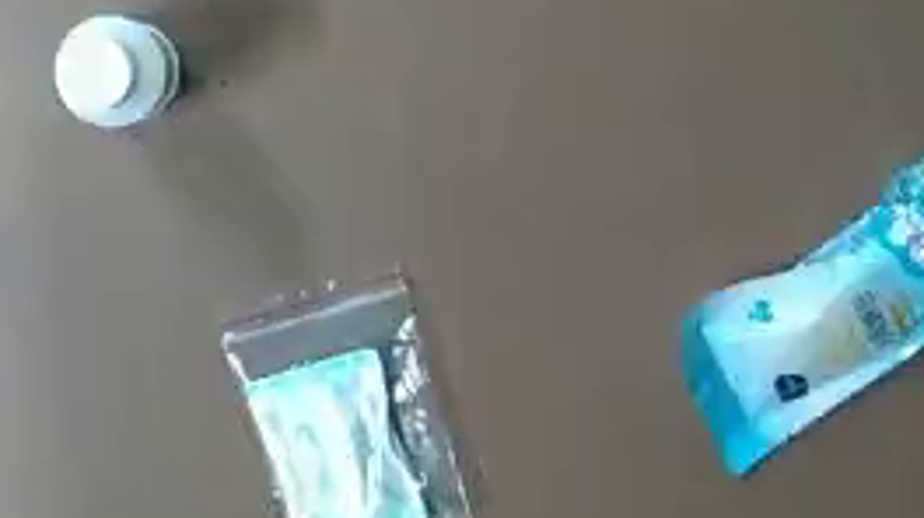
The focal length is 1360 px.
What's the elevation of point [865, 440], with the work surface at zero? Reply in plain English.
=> Relative to the work surface, the height of point [865, 440] is 0.0 inches.
